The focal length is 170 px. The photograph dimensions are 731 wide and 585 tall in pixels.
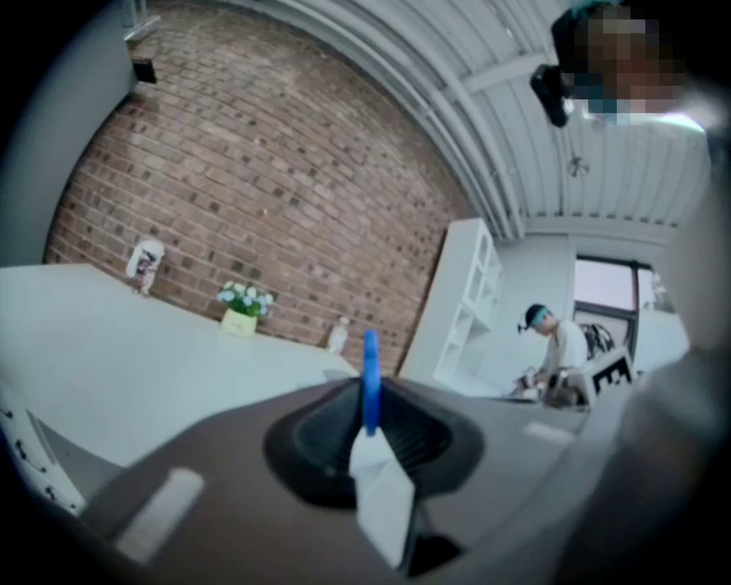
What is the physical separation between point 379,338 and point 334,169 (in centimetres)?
97.3

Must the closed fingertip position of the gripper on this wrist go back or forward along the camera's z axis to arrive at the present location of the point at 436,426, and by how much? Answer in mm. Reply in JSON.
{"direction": "back", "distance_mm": 57}

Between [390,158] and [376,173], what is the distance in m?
0.18

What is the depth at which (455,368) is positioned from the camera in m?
1.09

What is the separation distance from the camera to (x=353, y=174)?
784mm

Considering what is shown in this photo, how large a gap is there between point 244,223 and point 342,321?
0.59 m

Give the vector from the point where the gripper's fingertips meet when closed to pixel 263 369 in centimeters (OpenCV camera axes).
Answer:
(-29.0, 15.7, 29.5)

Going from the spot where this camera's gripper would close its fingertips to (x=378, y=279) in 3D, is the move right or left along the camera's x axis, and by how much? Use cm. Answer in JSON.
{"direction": "right", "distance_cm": 6.0}

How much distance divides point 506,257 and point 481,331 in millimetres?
1037

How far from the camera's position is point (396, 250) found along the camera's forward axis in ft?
3.37

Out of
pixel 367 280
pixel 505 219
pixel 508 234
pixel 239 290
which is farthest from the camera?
pixel 508 234

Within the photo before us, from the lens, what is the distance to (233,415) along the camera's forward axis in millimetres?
44

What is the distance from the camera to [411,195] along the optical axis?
103.7 cm

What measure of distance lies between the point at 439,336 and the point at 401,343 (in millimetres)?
277

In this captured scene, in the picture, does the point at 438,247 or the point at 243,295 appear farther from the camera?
the point at 438,247

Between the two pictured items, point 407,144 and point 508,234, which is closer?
point 407,144

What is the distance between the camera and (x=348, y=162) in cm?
75.8

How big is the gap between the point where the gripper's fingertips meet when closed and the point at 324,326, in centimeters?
75.3

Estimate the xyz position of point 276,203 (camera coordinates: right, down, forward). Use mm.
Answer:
(-369, -366, 616)

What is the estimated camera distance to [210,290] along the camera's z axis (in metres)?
0.52

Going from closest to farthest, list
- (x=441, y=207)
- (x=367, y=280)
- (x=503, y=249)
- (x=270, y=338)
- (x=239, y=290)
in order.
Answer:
(x=239, y=290) < (x=270, y=338) < (x=367, y=280) < (x=441, y=207) < (x=503, y=249)

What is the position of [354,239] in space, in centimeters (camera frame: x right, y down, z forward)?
(-6.1, -27.1, 85.0)

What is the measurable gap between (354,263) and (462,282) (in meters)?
0.70

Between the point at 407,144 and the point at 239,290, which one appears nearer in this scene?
the point at 239,290

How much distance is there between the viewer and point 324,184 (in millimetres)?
713

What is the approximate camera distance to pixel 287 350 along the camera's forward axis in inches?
23.84

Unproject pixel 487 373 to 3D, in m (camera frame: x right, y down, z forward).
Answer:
(1.292, 0.864, 1.529)
